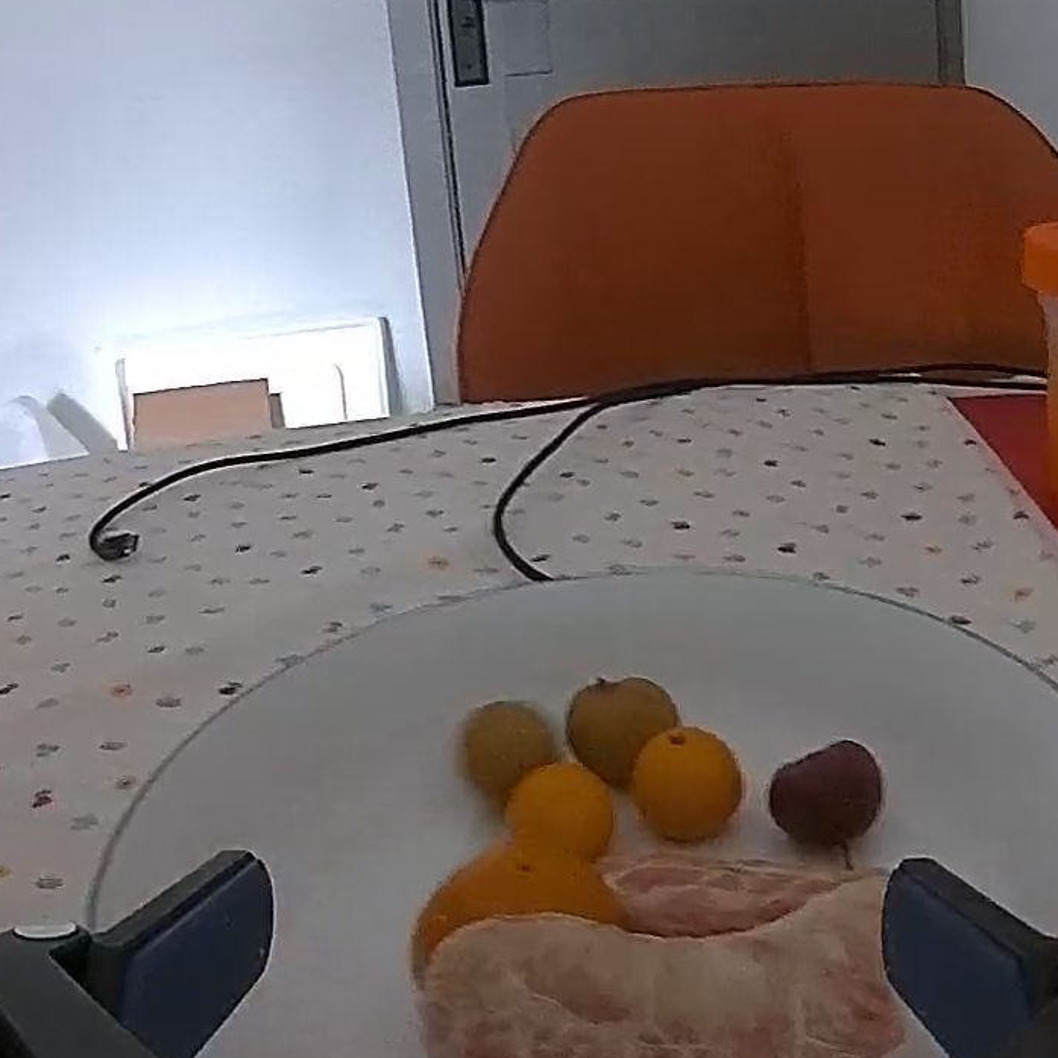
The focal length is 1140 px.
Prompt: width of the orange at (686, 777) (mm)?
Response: The breadth of the orange at (686, 777) is about 24mm.

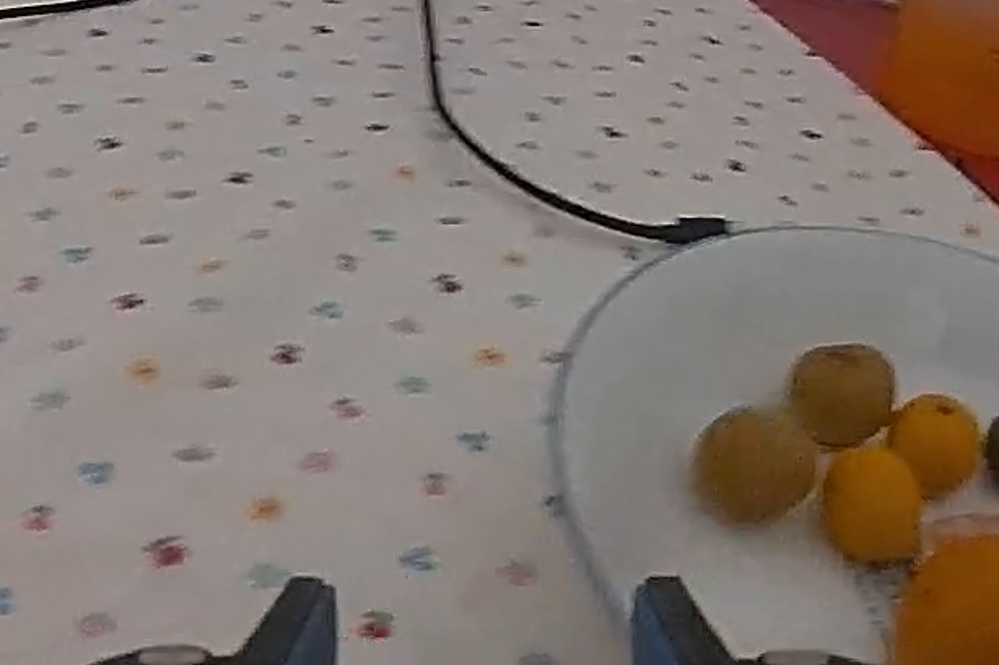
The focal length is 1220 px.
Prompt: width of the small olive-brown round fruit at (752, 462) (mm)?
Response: The breadth of the small olive-brown round fruit at (752, 462) is about 29mm.

